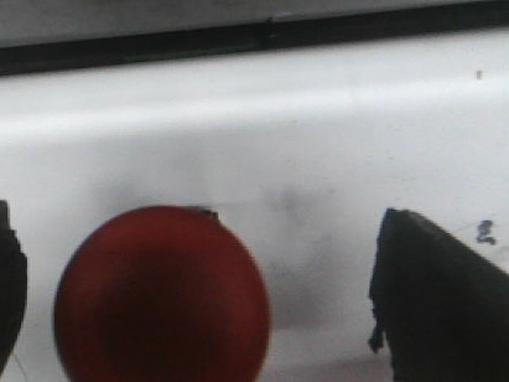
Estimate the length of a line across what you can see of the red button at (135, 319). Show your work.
Physical size ≈ 3.9 cm
Edge pixels: (55, 319), (269, 319)
Apparent size = 269 - 55 = 214 px
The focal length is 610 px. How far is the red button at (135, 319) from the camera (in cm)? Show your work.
Distance from the camera = focal length * physical size / apparent size = 610 * 3.9 / 214 = 11.1 cm
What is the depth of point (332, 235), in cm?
18.7
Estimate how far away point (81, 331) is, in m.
0.11
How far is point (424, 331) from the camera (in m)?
0.09
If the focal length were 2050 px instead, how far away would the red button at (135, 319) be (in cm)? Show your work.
Distance from the camera = focal length * physical size / apparent size = 2050 * 3.9 / 214 = 37.4 cm
